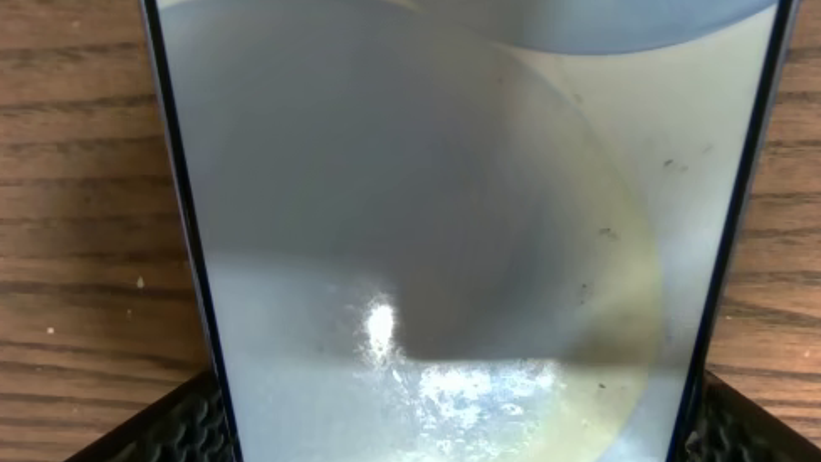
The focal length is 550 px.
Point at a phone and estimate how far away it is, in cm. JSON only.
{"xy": [469, 79], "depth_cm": 6.5}
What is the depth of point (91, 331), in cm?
9.2
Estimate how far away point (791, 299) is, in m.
0.088
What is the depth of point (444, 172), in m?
0.070
